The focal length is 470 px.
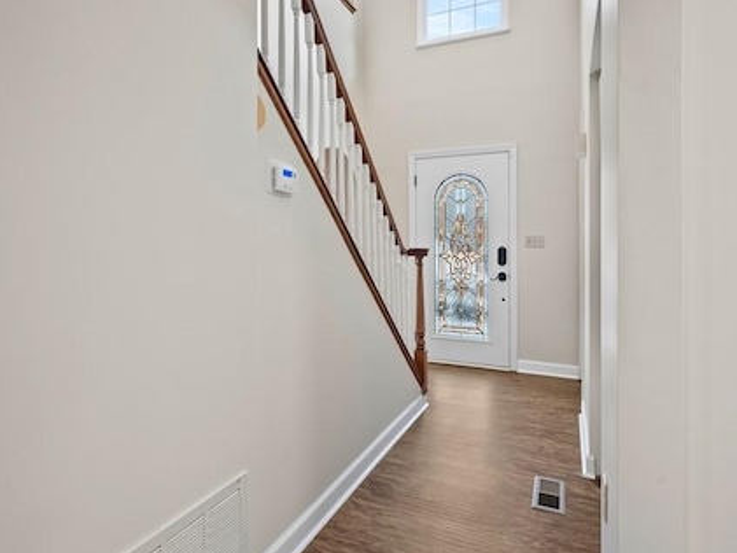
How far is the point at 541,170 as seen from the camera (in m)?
4.07

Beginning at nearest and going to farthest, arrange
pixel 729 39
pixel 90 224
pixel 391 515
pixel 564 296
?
pixel 90 224 → pixel 729 39 → pixel 391 515 → pixel 564 296

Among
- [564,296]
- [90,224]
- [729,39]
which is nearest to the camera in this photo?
[90,224]

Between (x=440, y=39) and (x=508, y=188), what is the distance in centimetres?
160

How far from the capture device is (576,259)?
3.99 meters

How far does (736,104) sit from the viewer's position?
3.51 feet

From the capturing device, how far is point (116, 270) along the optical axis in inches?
37.3

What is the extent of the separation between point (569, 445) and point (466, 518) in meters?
1.02

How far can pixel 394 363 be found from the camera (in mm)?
2882

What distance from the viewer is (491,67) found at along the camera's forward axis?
13.7 feet

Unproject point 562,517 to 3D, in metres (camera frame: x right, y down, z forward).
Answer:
(0.85, 1.04, 2.10)

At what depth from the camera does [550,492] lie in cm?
228

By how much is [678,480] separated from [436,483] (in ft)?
4.71

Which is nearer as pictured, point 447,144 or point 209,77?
point 209,77

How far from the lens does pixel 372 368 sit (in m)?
2.57

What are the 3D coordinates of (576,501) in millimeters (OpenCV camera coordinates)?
(968, 1034, 2217)

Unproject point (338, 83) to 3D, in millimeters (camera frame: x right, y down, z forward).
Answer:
(-142, -939, 2194)

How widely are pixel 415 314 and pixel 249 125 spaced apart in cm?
232

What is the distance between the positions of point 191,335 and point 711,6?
1.49 m

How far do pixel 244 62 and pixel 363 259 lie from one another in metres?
1.32

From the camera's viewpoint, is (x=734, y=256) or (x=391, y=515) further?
(x=391, y=515)

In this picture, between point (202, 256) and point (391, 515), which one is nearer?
point (202, 256)

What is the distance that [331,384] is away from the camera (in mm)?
2169
